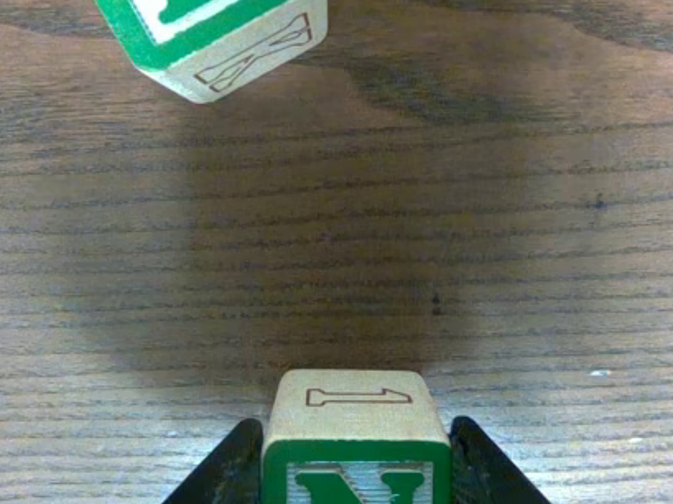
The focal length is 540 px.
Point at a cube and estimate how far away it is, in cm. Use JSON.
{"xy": [356, 443], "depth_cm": 7.5}
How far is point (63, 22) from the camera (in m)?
0.100
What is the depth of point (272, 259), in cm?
10.7
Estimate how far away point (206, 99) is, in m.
0.099
